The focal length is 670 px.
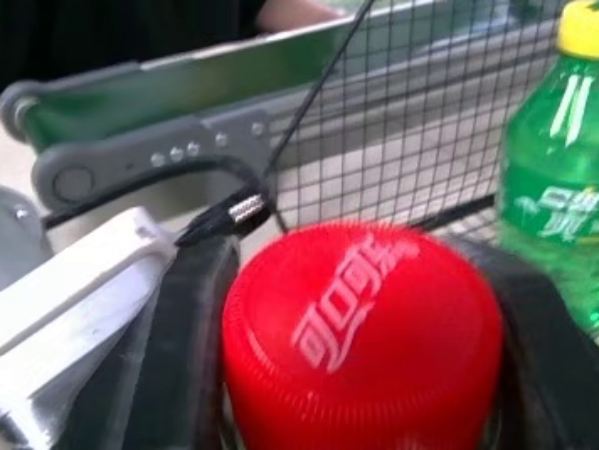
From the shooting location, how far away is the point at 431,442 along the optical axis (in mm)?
63

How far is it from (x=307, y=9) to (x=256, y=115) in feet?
1.912

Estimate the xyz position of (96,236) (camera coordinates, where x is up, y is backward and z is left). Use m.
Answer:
(-0.002, -0.139, 0.043)

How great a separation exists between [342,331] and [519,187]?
22.7 cm

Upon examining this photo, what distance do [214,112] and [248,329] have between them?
32.1cm

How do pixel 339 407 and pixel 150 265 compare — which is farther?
pixel 150 265

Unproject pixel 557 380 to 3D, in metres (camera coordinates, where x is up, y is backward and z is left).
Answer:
(-0.015, -0.064, -0.025)

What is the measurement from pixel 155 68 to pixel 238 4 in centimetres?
45.7

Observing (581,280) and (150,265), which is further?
(581,280)

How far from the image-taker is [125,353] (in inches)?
2.67

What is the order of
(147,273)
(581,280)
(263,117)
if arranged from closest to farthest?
(147,273), (581,280), (263,117)

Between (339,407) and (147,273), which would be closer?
(339,407)

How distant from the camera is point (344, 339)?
66 millimetres

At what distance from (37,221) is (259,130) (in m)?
0.195

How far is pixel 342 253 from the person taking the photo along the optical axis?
7.3 centimetres

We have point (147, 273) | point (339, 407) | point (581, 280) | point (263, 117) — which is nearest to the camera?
point (339, 407)

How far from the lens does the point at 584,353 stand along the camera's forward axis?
6.7 centimetres

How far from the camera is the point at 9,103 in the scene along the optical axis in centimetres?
39.5

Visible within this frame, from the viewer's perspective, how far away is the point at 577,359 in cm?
6.6

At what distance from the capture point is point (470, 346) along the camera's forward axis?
0.216ft

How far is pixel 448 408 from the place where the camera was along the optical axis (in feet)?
0.205

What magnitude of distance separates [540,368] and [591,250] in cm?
24.2

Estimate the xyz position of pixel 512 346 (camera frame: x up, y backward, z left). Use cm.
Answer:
(-1.3, -6.9, -2.2)
